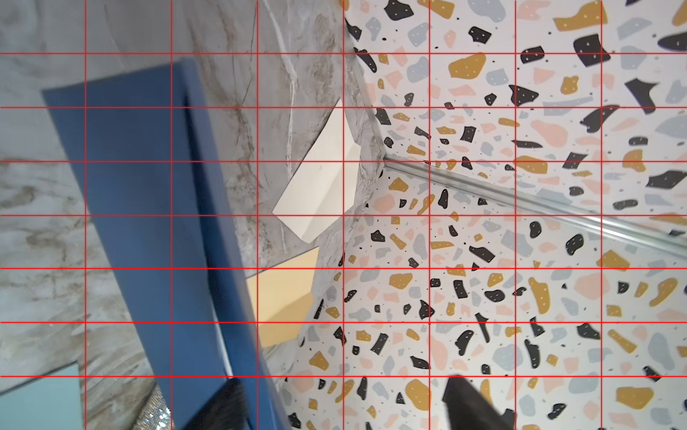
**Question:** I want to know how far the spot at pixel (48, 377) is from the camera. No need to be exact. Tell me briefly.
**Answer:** Its depth is about 24 cm.

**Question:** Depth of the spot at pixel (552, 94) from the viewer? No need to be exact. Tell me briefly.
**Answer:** Somewhere near 40 cm.

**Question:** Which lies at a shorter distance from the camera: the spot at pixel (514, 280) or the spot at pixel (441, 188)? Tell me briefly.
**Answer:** The spot at pixel (514, 280).

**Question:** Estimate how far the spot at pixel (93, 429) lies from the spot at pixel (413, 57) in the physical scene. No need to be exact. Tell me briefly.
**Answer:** They're about 62 cm apart.

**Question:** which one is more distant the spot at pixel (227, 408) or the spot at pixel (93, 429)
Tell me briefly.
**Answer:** The spot at pixel (93, 429) is further away.

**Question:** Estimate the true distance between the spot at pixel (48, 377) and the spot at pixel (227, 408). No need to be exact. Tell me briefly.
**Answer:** Roughly 30 cm.

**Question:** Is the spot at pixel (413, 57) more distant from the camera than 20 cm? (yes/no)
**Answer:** Yes

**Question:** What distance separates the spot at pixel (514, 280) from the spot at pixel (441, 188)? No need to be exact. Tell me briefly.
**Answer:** roughly 27 cm

